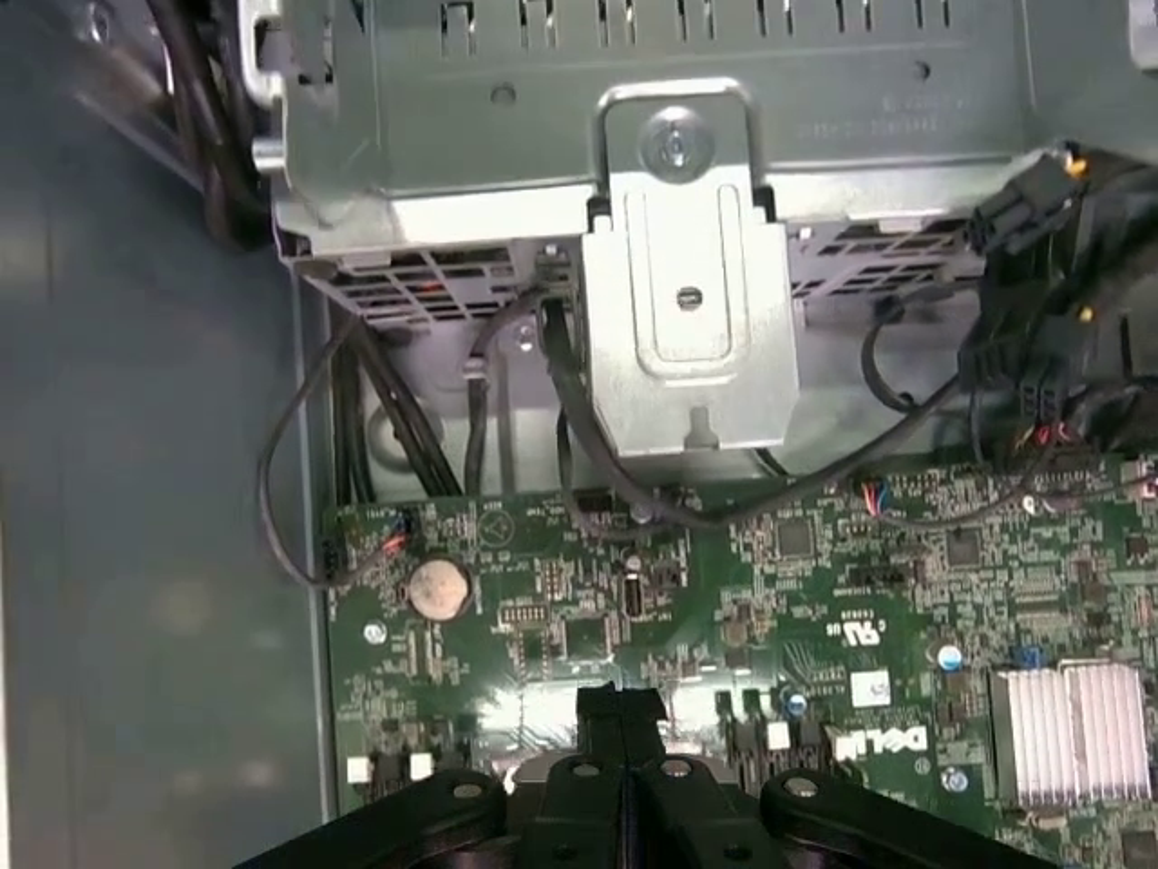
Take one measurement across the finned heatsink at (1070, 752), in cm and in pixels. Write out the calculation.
Actual span ≈ 4.5 cm
Edge pixels: (1064, 667), (1075, 803)
Apparent span = √((1075 − 1064)² + (803 − 667)²) = 136 px
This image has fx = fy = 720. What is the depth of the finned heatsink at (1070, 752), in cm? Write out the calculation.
Depth = focal length × actual span ÷ apparent span = 720 × 4.5 ÷ 136 = 23.8 cm
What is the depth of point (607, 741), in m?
0.126
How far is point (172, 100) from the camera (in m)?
0.166
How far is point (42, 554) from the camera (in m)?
0.120
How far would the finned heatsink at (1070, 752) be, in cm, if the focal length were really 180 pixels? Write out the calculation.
Depth = focal length × actual span ÷ apparent span = 180 × 4.5 ÷ 136 = 6.0 cm
